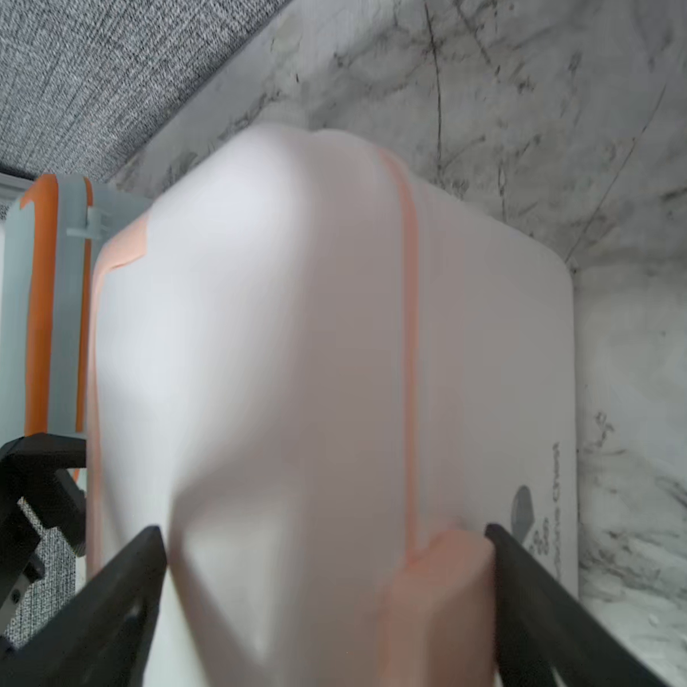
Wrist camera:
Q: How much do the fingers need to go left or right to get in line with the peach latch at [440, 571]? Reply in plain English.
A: The arm's lateral step to align the jaws with the peach latch at [440, 571] is 2.3 cm to the right.
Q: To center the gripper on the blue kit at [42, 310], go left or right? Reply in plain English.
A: To line up with the blue kit at [42, 310], the gripper must shift left.
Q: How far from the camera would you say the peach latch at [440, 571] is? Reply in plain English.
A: Seen from the camera, the peach latch at [440, 571] lies at a depth of 7.7 cm.
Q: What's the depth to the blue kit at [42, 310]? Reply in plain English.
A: The z-distance from the camera to the blue kit at [42, 310] is 26.4 cm.
